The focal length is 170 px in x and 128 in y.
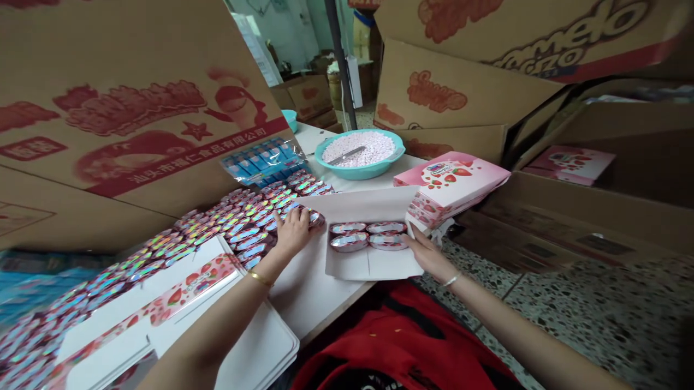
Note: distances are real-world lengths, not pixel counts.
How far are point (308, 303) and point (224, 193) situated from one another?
61.1cm

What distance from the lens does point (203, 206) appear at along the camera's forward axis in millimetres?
691

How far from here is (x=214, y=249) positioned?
0.424m

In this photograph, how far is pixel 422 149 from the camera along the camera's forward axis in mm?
607

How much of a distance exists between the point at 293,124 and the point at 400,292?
102.7cm

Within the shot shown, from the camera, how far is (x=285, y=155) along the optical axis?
56.5 centimetres

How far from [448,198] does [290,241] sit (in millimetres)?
350

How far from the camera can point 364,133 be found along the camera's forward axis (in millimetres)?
665

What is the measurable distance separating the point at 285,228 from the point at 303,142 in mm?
695

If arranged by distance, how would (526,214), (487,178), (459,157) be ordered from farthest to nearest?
(526,214), (459,157), (487,178)

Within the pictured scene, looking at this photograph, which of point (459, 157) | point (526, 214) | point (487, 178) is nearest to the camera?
point (487, 178)

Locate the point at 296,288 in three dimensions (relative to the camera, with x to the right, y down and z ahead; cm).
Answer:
(-11.9, 29.0, 39.7)

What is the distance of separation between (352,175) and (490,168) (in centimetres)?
35.2

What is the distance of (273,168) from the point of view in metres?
0.575

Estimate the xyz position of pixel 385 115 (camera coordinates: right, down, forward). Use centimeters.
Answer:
(13.4, -37.1, 60.0)

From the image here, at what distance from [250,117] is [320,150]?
248 mm

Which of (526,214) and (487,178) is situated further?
(526,214)

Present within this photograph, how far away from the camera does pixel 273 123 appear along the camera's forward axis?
1.771 ft

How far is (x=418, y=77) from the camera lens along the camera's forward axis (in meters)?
0.418

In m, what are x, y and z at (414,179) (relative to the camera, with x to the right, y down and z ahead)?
(0.152, -0.046, 0.388)

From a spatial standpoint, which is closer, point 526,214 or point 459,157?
point 459,157

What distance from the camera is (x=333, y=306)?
35.7 centimetres

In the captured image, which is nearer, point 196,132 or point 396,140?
point 196,132
